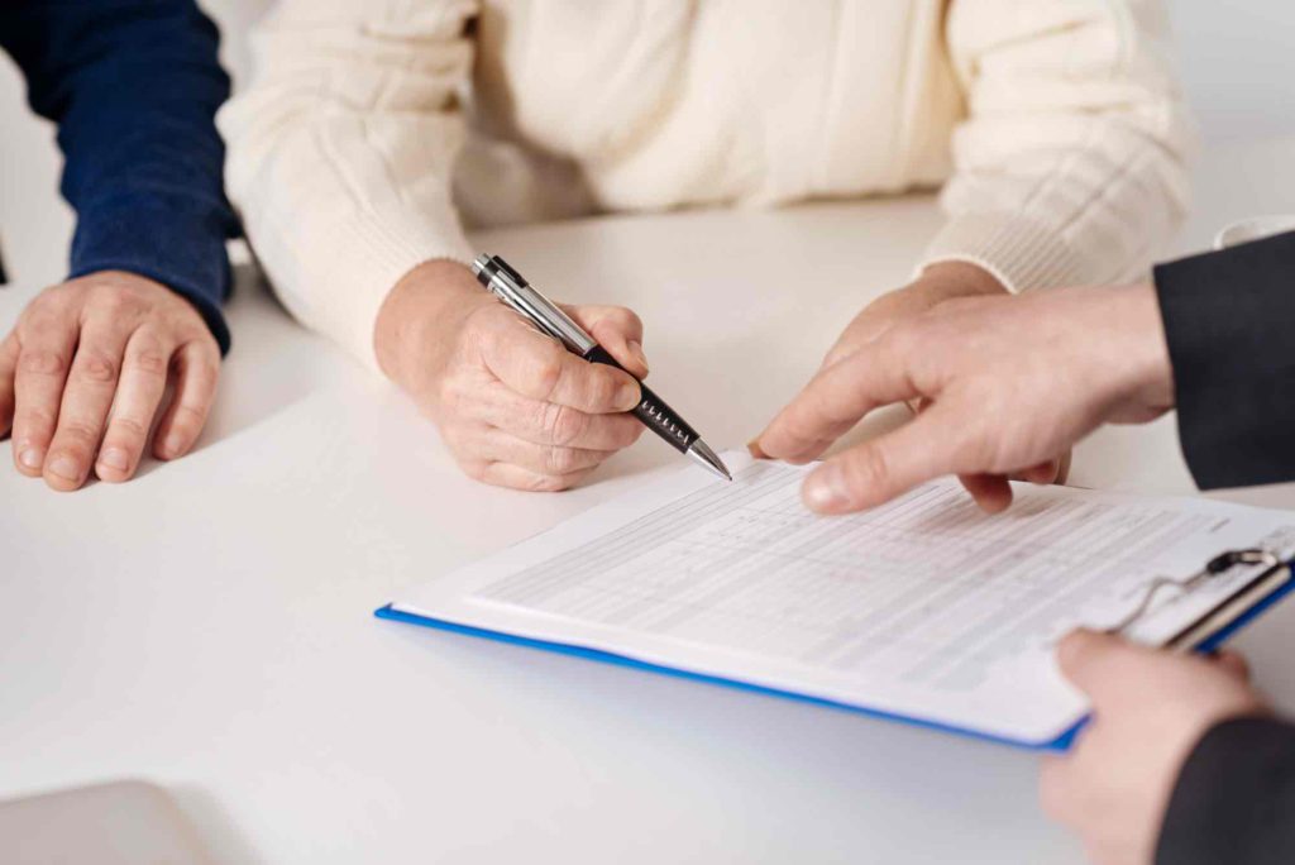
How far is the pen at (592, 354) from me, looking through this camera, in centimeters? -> 88.1
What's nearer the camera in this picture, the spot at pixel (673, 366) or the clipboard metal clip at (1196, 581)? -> clipboard metal clip at (1196, 581)
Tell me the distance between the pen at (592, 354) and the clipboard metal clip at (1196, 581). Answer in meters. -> 0.295
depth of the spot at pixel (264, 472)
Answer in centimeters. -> 93.3
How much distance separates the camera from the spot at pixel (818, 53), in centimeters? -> 122.0
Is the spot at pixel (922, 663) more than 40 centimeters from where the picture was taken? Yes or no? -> Yes
